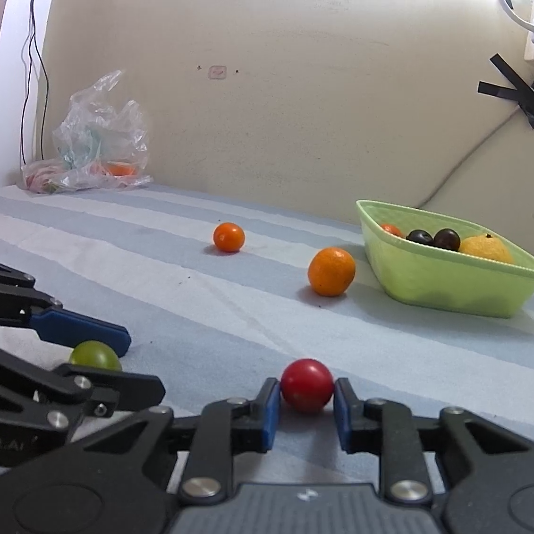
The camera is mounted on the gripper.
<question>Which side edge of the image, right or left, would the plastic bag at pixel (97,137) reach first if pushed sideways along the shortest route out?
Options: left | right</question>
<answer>left</answer>
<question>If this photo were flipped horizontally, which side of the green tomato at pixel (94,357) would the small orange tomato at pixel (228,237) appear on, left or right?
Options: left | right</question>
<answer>left</answer>
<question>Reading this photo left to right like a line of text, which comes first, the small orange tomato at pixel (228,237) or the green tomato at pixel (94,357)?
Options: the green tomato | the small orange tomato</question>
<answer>the green tomato</answer>
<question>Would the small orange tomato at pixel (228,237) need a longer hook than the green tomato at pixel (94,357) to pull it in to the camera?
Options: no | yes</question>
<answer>yes</answer>
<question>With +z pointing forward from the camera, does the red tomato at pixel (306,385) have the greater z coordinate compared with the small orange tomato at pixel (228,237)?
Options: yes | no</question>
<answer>no</answer>
